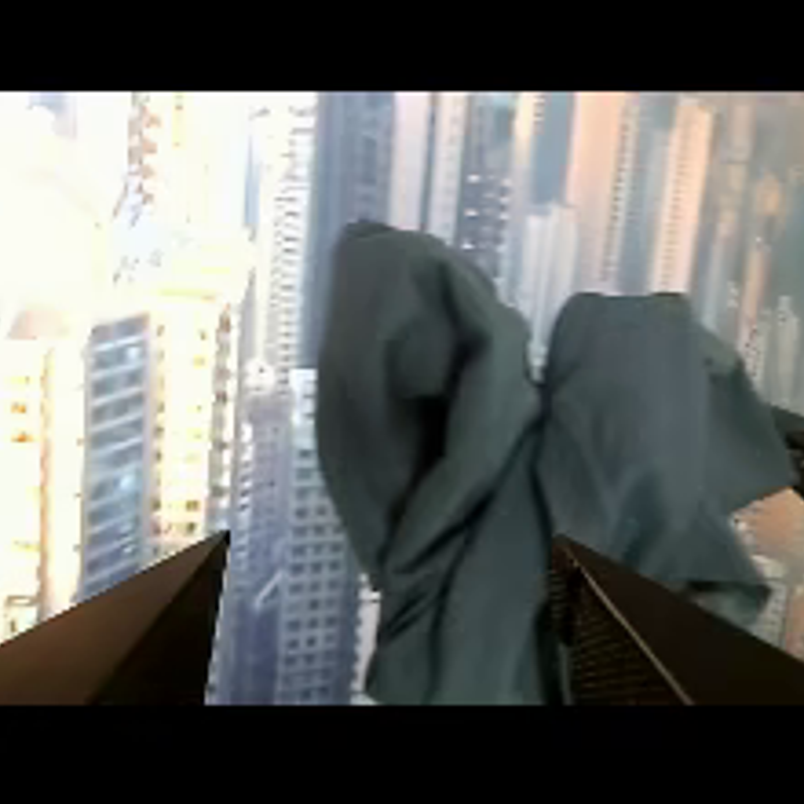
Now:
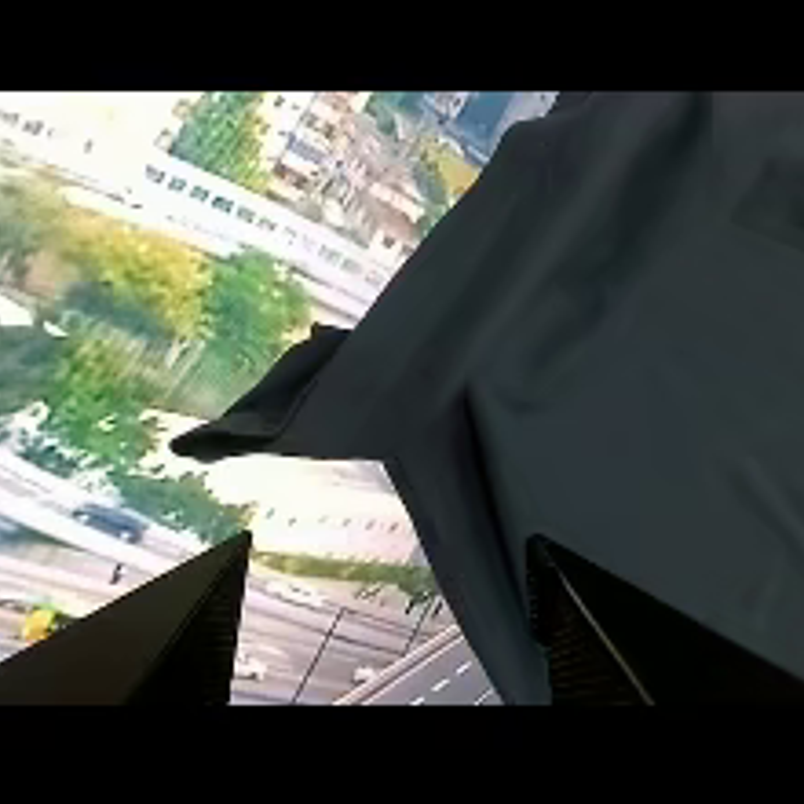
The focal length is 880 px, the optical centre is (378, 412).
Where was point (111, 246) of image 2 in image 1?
out of view
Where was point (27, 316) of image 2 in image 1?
out of view
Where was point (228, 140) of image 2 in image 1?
out of view
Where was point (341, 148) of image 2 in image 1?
out of view
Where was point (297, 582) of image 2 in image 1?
out of view
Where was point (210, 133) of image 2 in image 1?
out of view
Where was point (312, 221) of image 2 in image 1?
out of view
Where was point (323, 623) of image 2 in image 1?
out of view
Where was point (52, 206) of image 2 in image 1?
out of view
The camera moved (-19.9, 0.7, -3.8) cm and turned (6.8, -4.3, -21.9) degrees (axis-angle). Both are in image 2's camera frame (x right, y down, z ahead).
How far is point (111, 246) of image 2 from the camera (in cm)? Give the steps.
Same point in image 1: out of view, so can't triangulate
Depth by eye ≈ 27.0 cm
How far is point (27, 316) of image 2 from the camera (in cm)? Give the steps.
Same point in image 1: out of view, so can't triangulate
Depth by eye ≈ 26.5 cm
